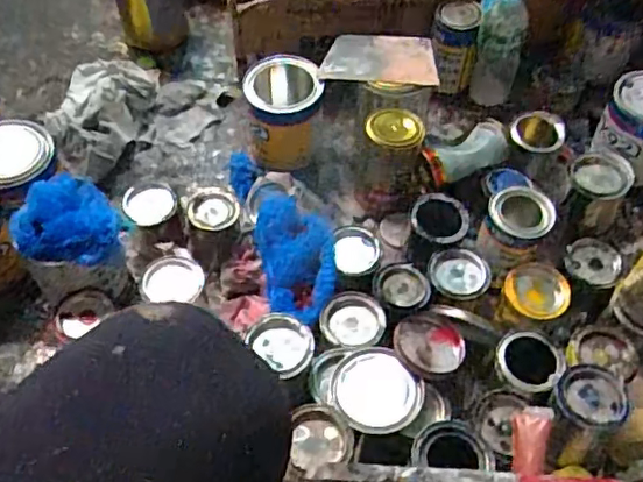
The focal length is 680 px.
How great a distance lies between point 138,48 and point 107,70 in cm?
9.6

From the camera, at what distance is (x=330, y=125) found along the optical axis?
1.008 meters

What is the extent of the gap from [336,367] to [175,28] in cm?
72.9

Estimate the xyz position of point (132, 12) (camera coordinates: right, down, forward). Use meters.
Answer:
(-0.291, -0.351, 1.047)

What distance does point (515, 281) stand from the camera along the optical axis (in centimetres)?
79.8

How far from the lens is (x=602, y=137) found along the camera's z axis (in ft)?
3.064

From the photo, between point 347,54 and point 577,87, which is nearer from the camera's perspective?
point 347,54

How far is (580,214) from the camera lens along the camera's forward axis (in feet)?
2.707

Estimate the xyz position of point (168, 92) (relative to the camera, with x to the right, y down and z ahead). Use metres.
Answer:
(-0.234, -0.227, 1.043)

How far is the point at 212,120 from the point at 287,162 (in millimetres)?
146

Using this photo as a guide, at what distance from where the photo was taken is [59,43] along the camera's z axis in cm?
109.9

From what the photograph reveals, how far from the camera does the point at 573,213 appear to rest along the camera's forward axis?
0.829m

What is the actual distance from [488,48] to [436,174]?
19.3cm

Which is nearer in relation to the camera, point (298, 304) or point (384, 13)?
point (298, 304)

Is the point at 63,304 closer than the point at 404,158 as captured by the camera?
Yes

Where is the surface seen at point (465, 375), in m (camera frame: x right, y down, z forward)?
(0.164, 0.154, 0.780)

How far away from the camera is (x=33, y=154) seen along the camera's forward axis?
0.835m

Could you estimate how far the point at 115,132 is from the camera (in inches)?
36.68

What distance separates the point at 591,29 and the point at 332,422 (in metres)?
0.706

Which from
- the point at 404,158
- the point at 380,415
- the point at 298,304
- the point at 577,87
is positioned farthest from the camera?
the point at 577,87

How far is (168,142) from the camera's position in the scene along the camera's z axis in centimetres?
100.3

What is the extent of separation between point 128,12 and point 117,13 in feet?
0.144

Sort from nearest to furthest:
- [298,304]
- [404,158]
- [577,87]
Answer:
[298,304] < [404,158] < [577,87]
